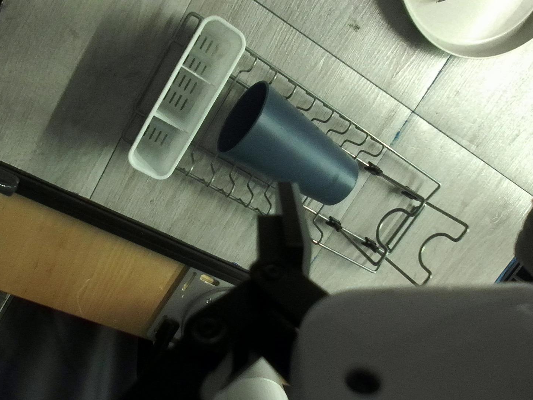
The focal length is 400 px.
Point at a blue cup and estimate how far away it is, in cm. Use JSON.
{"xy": [272, 140], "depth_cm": 37.2}
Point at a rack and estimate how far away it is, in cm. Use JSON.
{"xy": [247, 189], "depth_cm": 51.1}
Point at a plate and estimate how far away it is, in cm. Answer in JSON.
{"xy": [474, 28], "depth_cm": 49.5}
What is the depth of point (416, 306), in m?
0.077
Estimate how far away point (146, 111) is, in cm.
45.2
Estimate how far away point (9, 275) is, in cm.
49.1
